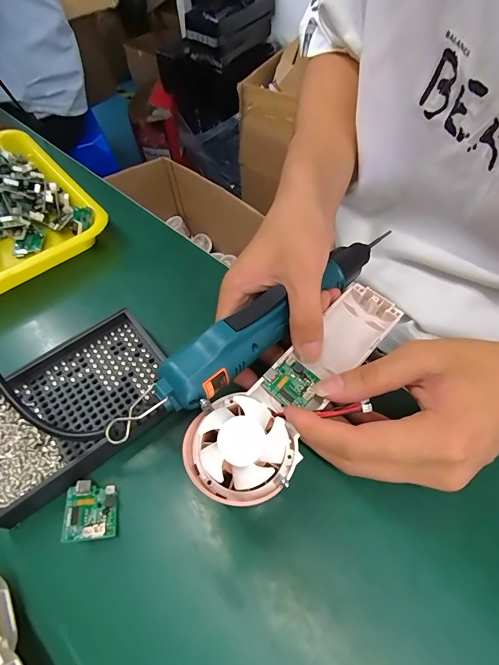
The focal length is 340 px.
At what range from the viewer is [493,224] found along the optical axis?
0.856 ft

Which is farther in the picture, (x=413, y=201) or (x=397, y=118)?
(x=413, y=201)

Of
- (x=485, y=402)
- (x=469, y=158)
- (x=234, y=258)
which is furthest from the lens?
(x=234, y=258)

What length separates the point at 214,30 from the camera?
1.042m

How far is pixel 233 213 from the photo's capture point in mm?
881

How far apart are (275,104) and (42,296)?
85.3 centimetres

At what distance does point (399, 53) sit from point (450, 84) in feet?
0.136

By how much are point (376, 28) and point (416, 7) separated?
2.4cm

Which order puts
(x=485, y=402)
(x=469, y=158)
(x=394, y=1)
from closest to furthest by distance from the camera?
1. (x=485, y=402)
2. (x=394, y=1)
3. (x=469, y=158)

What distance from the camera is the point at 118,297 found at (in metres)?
0.309

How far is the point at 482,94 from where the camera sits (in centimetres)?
21.0

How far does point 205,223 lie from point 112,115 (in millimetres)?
878

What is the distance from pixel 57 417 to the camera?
0.234m

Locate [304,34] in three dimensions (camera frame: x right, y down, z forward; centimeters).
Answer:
(5.4, -29.1, 32.8)

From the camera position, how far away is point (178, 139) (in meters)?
1.421

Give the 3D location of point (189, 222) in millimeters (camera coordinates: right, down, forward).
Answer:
(-191, -348, 1062)

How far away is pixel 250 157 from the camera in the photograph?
3.373ft

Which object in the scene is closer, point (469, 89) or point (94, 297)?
point (469, 89)

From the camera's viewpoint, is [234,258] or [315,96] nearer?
[315,96]

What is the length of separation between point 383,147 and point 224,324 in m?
0.217

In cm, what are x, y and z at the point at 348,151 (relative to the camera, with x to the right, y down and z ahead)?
(8.6, -15.7, 29.1)

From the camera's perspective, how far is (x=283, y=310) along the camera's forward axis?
227 mm

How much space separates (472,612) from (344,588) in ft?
0.229
